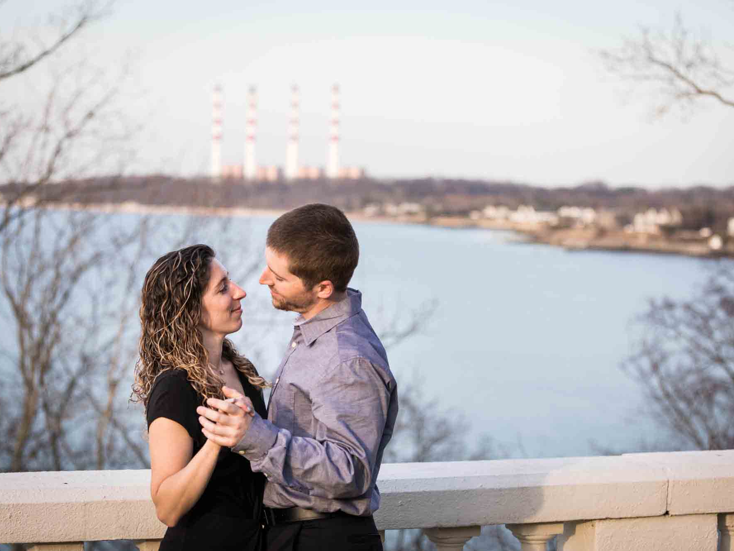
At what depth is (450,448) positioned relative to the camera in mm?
22475

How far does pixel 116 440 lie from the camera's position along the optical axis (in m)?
25.0

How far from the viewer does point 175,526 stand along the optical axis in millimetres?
2125

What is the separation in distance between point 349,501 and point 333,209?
0.77m

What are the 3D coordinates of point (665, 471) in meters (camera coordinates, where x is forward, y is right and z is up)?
(2.77, 1.01, -0.66)

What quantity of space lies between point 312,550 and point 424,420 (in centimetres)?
1944

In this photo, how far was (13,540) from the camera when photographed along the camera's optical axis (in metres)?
2.24

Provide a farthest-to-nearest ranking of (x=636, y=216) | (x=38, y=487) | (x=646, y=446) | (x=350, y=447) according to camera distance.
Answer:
(x=636, y=216)
(x=646, y=446)
(x=38, y=487)
(x=350, y=447)

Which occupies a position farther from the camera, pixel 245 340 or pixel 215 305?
pixel 245 340

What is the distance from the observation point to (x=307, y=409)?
2098mm

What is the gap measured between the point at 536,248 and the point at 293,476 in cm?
7403

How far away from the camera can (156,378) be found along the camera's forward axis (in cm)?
209

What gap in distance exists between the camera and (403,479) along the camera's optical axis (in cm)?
254

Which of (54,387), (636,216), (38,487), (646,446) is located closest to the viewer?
(38,487)

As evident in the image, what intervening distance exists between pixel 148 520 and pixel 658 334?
23013 mm

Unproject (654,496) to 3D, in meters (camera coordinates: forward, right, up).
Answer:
(2.72, 0.96, -0.74)

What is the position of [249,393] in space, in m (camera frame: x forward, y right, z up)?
(2.45, -0.35, -0.36)

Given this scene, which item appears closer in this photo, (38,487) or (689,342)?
(38,487)

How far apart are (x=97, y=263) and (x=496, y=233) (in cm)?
3937

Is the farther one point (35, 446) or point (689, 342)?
point (689, 342)

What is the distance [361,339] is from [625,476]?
46.3 inches

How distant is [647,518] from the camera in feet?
9.01

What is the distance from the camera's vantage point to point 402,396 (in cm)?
2516
